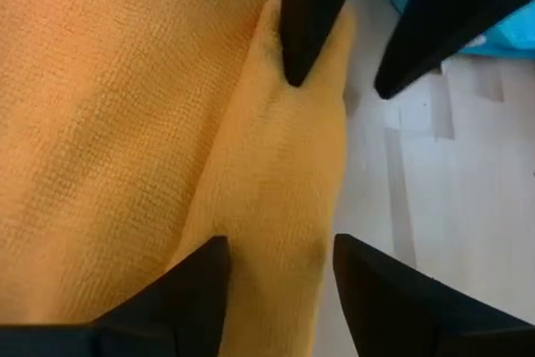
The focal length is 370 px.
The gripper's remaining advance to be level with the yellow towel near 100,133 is 0.5 in.
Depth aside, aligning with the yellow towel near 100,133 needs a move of 2.1 in left and 1.3 in up.
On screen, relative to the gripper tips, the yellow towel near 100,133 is higher.
